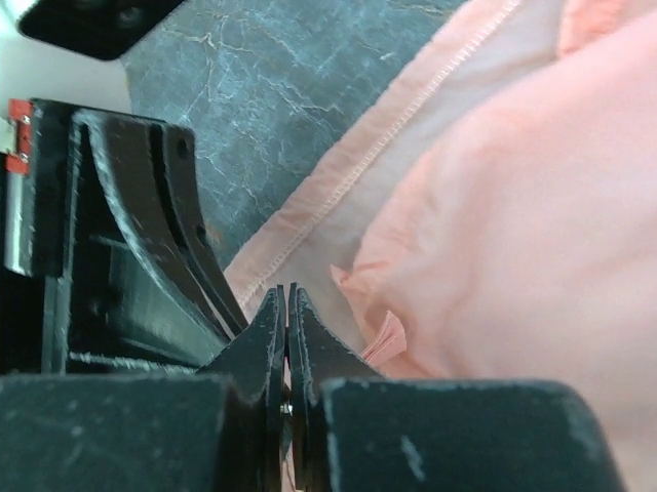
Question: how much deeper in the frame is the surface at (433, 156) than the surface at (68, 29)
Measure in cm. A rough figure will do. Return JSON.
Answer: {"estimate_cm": 6}

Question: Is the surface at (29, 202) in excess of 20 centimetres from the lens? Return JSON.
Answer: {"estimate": false}

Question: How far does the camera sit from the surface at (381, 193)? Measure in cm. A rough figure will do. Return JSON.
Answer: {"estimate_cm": 22}

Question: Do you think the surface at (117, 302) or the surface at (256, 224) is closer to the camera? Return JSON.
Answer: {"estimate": "surface at (117, 302)"}

